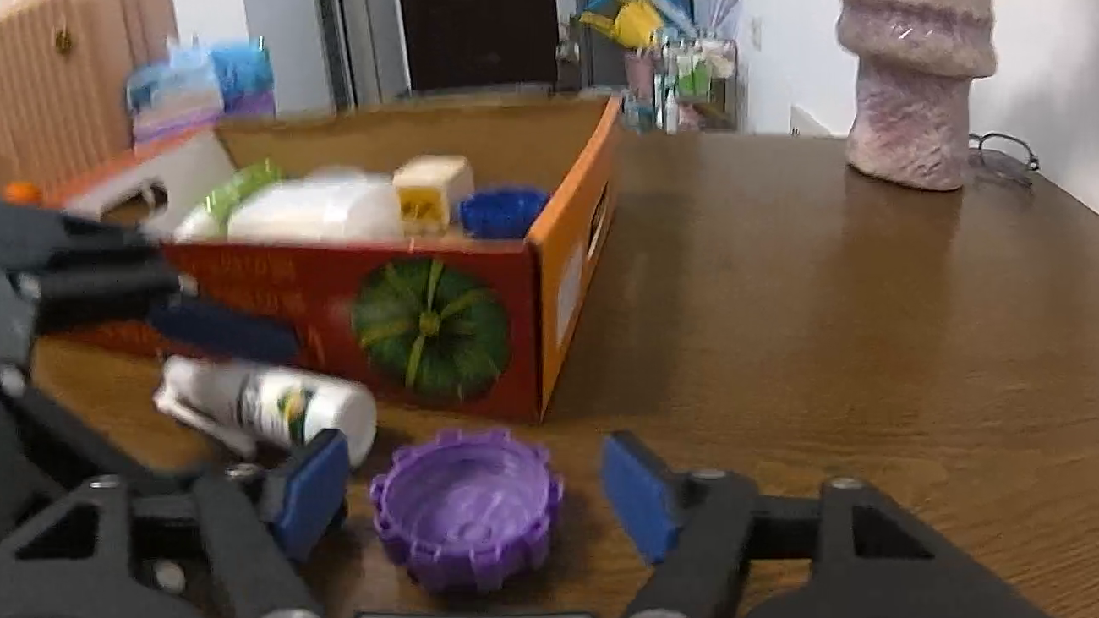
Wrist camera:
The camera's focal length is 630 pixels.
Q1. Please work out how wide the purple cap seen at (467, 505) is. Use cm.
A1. 5.1

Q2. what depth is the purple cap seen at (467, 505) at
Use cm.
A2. 17.0

